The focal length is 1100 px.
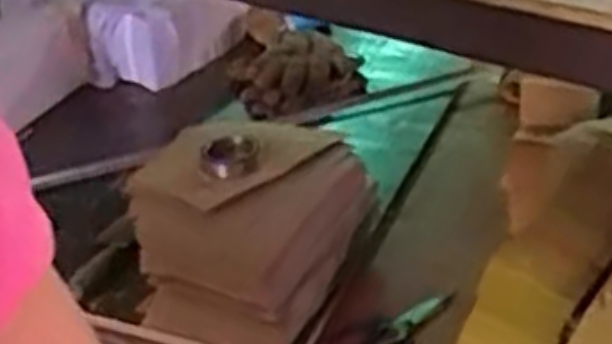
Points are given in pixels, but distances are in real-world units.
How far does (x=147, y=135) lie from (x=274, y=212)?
45.2cm

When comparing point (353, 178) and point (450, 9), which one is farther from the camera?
point (353, 178)

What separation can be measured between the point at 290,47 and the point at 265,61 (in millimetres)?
47

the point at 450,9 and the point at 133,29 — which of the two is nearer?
the point at 450,9

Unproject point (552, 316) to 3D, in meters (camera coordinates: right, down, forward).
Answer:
(0.228, 0.133, 1.017)

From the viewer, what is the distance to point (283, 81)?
1647 mm

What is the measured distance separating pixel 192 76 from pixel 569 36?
932 mm

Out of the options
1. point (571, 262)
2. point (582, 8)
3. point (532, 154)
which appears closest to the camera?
point (582, 8)

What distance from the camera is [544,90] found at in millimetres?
1391

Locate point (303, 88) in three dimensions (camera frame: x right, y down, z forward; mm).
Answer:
(-4, -123, 1637)

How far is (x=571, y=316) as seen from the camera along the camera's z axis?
3.334ft

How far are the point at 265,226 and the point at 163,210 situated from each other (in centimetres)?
12.3

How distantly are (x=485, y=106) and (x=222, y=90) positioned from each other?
0.392 m

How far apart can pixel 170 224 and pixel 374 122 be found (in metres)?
0.447

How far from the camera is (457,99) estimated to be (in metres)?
1.602

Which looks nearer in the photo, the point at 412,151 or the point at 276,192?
the point at 276,192

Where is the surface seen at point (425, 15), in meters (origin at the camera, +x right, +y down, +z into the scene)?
(0.091, -0.120, 0.852)

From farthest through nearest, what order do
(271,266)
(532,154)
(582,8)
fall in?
(532,154)
(271,266)
(582,8)

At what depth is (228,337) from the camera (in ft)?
3.880

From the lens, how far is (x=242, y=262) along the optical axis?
1186 mm

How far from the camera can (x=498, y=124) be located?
1.576 m

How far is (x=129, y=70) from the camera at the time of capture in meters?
1.654

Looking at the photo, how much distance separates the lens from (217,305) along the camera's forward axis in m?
1.179
